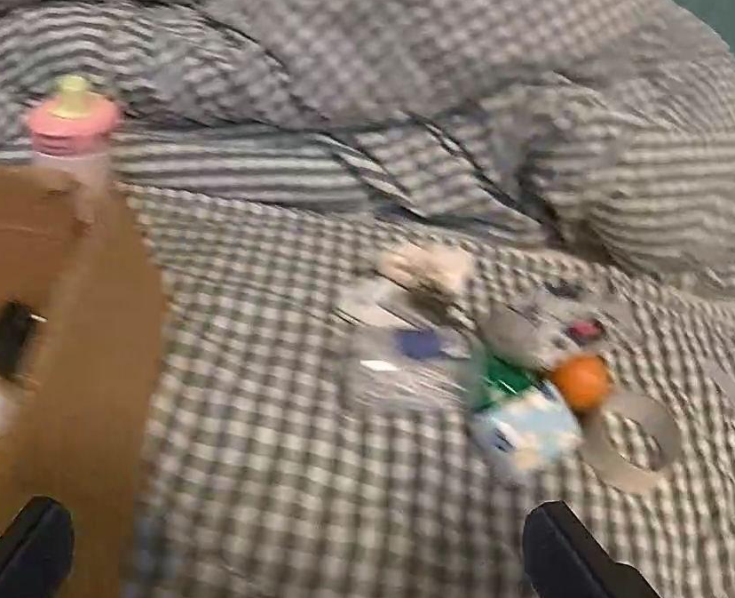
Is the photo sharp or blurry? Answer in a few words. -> Blurry, as if from motion
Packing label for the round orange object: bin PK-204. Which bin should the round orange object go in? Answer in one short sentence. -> It should go in bin PK-204.
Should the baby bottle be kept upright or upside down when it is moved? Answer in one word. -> Upright
Report the depth value at the open cardboard box located at column 105, row 309. -> around 25.5 cm
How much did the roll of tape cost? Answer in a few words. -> Can't tell from the photo
Quick one: the bunched checked duvet located at column 362, row 60 or the tape roll located at column 633, row 442, which is farther out from the camera? -> the bunched checked duvet
Is distance camera to the blue-white carton located at column 526, row 438 smaller than 24 cm? Answer yes or no. -> no
